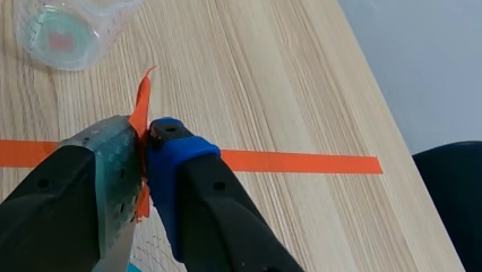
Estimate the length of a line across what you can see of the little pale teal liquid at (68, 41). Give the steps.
Actual size: about 4.8 cm
Edge pixels: (29, 28), (95, 50)
Apparent size = sqrt((95 - 29)^2 + (50 - 28)^2) = 70 px
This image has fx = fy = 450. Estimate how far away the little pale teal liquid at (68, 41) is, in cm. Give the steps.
Distance from the camera = focal length * actual size / apparent size = 450 * 4.8 / 70 = 30.9 cm
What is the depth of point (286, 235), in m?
0.364
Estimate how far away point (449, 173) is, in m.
0.507
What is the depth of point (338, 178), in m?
0.429
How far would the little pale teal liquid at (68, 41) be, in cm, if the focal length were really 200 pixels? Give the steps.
Distance from the camera = focal length * actual size / apparent size = 200 * 4.8 / 70 = 13.7 cm
